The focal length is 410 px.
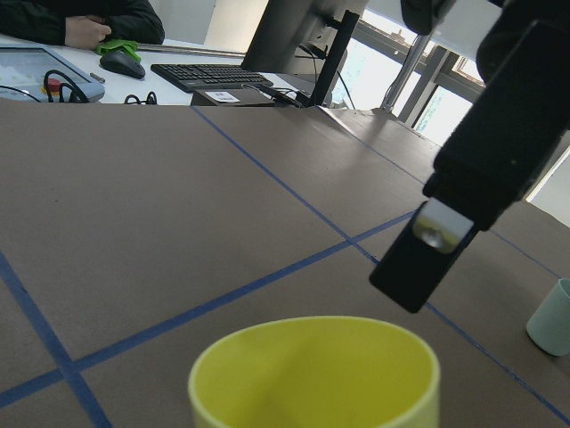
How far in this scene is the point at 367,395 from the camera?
0.493ft

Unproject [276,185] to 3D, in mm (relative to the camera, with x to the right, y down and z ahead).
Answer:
(-13, -48, 641)

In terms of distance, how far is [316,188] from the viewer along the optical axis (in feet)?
2.247

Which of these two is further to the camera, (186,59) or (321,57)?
(186,59)

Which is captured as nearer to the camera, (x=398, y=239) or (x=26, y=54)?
(x=398, y=239)

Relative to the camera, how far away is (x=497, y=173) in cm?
13.5

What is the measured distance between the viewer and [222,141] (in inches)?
27.09

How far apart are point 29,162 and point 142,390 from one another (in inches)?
11.85

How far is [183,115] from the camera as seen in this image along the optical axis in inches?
28.05

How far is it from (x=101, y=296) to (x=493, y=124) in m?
0.327

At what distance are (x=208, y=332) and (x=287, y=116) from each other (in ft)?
2.110

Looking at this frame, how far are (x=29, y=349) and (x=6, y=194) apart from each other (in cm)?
18.5

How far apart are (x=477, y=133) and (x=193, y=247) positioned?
1.168 ft

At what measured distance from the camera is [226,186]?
0.579m

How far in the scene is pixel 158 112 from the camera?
682 millimetres

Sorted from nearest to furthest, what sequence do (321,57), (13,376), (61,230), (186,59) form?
1. (13,376)
2. (61,230)
3. (321,57)
4. (186,59)

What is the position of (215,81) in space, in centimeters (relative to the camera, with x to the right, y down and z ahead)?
(-19.6, -38.0, 117.2)

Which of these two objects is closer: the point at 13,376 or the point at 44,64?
the point at 13,376

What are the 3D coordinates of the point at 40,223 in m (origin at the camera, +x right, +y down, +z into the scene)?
(-0.232, 0.007, 0.392)

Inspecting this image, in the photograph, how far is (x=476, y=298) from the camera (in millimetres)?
599

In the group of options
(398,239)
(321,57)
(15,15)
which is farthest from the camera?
(321,57)

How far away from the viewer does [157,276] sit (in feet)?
1.298

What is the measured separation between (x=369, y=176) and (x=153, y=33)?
842 mm
